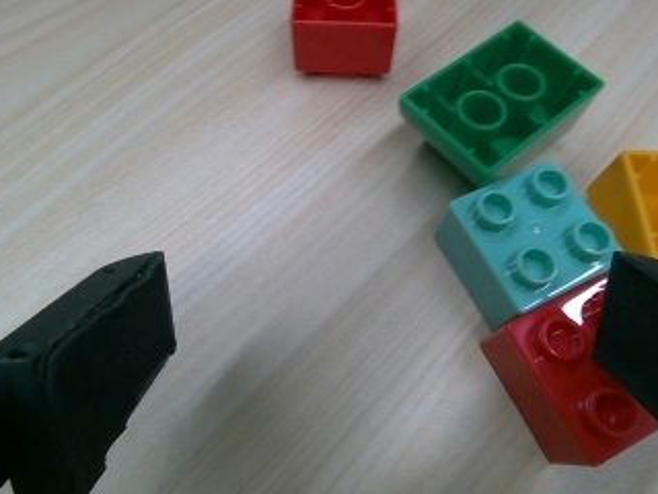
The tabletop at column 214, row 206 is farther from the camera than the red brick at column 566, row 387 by 4.1 cm.
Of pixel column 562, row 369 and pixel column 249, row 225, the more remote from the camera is pixel column 249, row 225.
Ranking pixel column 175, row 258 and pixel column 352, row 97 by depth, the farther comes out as pixel column 352, row 97.
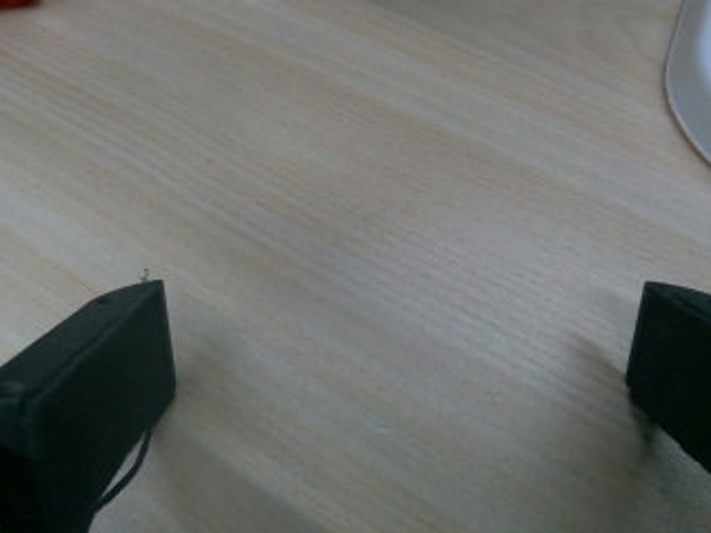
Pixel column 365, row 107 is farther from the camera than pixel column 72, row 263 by 2.2 cm.
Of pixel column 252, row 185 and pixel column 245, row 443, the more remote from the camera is pixel column 252, row 185.
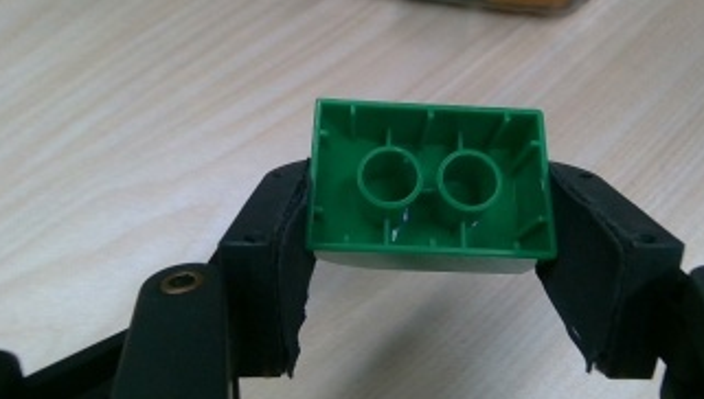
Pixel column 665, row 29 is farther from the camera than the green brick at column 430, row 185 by 9.2 cm.
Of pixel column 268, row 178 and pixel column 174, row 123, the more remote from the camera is pixel column 174, row 123.
